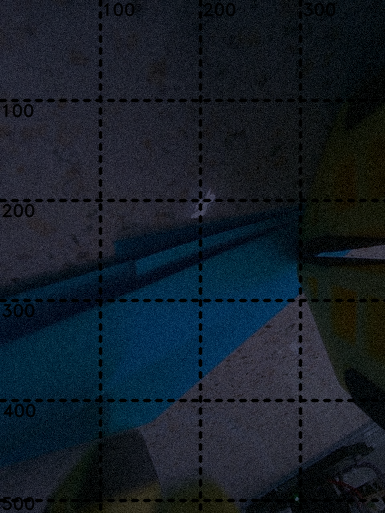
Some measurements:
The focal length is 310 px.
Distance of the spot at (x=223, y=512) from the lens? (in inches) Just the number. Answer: 2.7
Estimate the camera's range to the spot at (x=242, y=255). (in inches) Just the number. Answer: 3.3
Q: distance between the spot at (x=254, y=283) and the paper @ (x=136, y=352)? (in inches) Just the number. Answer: 1.6
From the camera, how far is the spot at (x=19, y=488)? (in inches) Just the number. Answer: 5.9
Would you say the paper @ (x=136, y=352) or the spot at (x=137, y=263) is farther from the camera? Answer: paper @ (x=136, y=352)
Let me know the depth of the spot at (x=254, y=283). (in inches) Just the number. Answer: 3.6
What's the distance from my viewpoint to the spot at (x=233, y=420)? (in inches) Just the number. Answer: 7.0
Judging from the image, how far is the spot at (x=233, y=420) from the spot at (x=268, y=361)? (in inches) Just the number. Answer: 2.4
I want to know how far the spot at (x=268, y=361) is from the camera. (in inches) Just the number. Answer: 5.5
